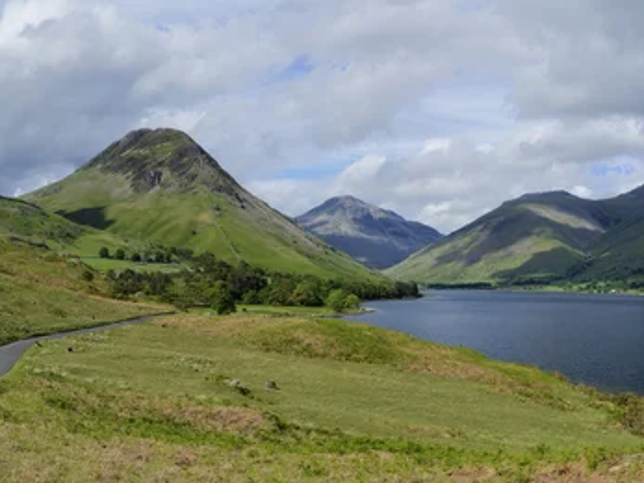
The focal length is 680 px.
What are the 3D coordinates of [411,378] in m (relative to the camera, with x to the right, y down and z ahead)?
(9.99, 15.24, 75.52)

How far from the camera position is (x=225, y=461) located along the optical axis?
3356 cm

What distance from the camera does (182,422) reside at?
4375cm

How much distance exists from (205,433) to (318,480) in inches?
483

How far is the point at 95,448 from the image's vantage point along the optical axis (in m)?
33.3

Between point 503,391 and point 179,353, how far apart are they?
35674mm

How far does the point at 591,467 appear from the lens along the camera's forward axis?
94.4ft

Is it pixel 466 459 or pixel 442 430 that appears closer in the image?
pixel 466 459

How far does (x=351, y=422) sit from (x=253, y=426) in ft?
28.1

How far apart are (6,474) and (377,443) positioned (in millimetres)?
21230

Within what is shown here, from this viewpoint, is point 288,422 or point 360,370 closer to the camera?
point 288,422

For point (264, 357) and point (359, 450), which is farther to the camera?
point (264, 357)

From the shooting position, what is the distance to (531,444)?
47.4 metres

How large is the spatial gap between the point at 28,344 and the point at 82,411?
39.7 m

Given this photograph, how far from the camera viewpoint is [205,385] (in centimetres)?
5583

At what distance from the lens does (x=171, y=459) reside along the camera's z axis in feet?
108

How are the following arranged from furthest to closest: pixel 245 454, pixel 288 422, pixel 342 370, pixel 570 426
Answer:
pixel 342 370
pixel 570 426
pixel 288 422
pixel 245 454

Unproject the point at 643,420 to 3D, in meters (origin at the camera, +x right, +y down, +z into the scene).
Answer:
(33.66, 18.79, 69.68)

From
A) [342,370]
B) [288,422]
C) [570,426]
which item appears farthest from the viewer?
[342,370]

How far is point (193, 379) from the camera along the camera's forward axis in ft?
191

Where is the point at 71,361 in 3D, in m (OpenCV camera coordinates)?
(-22.29, 10.70, 61.97)

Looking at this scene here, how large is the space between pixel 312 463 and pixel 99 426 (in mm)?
13132

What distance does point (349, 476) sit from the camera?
31502mm
